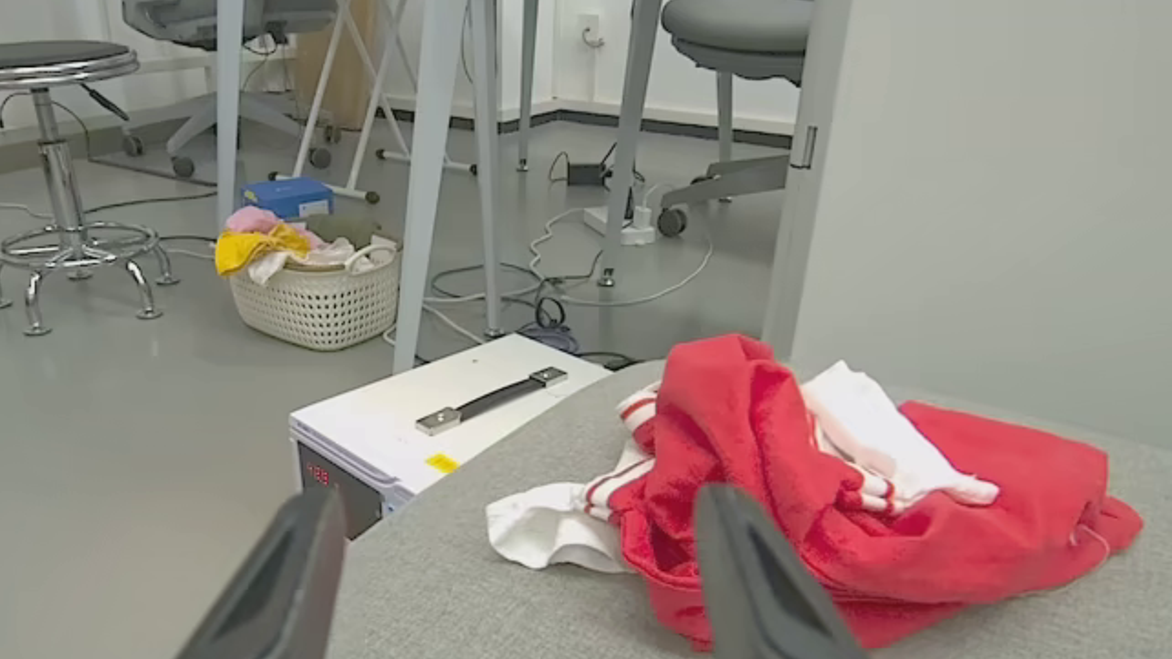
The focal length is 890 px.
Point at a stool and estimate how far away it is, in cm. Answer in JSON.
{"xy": [31, 64], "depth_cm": 142.0}
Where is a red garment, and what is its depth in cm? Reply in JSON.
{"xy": [908, 566], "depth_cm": 28.0}
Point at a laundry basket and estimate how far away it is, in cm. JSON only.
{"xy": [324, 307], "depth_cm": 143.5}
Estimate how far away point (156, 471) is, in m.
1.228
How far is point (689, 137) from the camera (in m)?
3.039
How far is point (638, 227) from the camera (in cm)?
210.7
